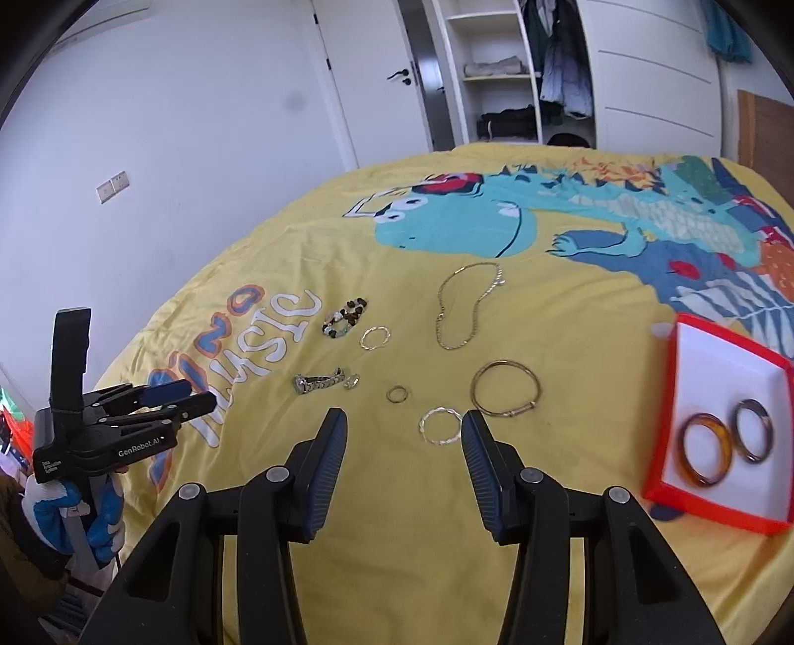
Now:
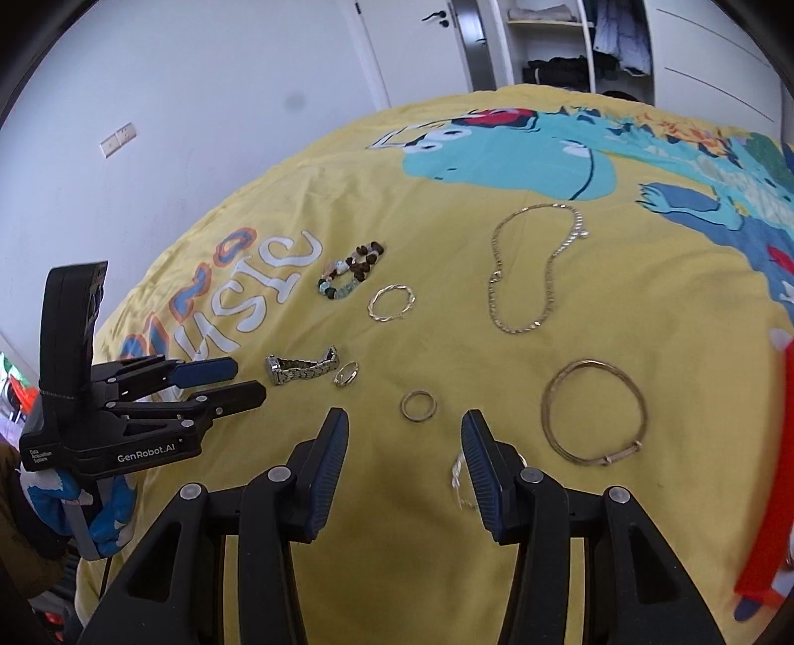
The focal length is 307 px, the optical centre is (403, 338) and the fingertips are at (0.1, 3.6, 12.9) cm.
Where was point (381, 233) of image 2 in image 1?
[364, 291]
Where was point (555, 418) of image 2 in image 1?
[478, 394]
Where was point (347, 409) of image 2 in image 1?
[345, 409]
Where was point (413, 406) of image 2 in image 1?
[394, 394]
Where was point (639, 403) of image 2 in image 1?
[534, 381]
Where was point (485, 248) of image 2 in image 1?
[434, 298]
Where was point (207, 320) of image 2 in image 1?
[236, 355]
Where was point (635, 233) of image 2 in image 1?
[542, 276]
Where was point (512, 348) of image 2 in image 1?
[451, 358]
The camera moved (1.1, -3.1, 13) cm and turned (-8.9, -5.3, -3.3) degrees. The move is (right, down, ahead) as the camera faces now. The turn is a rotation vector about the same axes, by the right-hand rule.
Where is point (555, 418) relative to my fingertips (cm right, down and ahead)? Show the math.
Match in image 1: (478, 394)
Lens distortion: too large to triangulate
Estimated depth ≈ 15.1 cm
Right of the camera ≈ 8.4 cm
Down from the camera ≈ 4.4 cm
From the fingertips = (right, down, depth) − fingertips = (8.4, 4.4, 15.1) − (0.1, 3.6, 12.9) = (8.3, 0.8, 2.2) cm
If I closed now, would that point be between the fingertips? no
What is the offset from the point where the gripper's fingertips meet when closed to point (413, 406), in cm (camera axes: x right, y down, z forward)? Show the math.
Match in image 1: (394, 394)
Lens distortion: small
With the camera's turn undone = (394, 394) rotated by (8.9, 5.3, 3.3) degrees = (421, 346)
Parallax in y = 346 − 406 = -60 px
Pixels from centre = 346 − 338 = 8 px
Depth = (focal length × move down − pixels from centre × move ahead) / parallax = (307 × (-3.1) − 8 × 13) / (-60) = (-951.7 − 104) / (-60) = -1055.7 / (-60) = 17.6 cm
Right of the camera = (x − centre x) × depth / focal length = (413 − 403) × 17.6 / 307 = 0.6 cm
Down from the camera = (y − centre y) × depth / focal length = (406 − 338) × 17.6 / 307 = 3.9 cm
From the fingertips = (right, down, depth) − fingertips = (0.6, 3.9, 17.6) − (0.1, 3.6, 12.9) = (0.5, 0.3, 4.7) cm
If I closed now, would that point be between the fingertips? no
